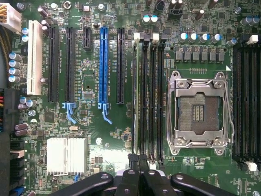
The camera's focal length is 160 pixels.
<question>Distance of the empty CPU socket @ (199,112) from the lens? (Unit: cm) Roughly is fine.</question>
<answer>20 centimeters</answer>
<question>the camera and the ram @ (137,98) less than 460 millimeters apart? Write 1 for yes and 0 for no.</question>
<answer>1</answer>
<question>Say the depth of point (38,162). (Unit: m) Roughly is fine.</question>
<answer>0.20 meters</answer>
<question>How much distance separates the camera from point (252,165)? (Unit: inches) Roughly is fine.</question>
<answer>7 inches</answer>
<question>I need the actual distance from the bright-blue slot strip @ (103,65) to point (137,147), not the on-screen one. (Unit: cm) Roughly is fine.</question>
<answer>11 centimeters</answer>
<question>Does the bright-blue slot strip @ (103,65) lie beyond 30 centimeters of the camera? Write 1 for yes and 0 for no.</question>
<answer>0</answer>
